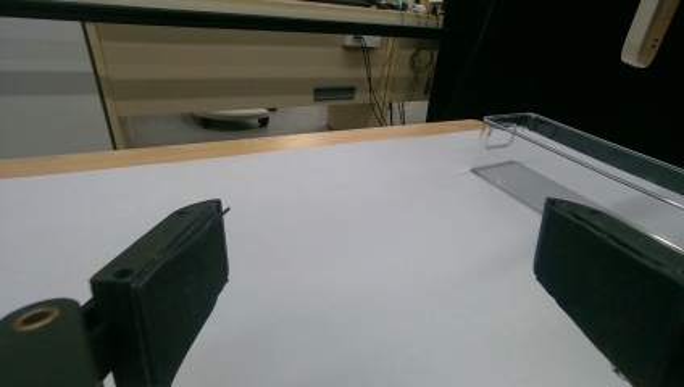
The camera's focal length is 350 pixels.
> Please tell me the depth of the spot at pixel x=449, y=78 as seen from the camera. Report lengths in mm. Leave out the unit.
1482
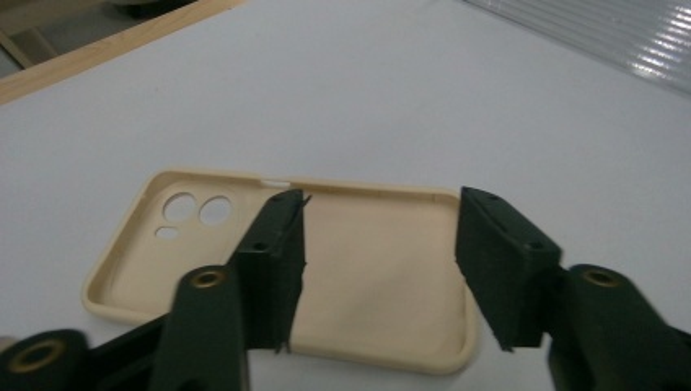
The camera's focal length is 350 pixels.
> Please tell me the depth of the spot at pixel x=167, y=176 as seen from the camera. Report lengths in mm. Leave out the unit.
197
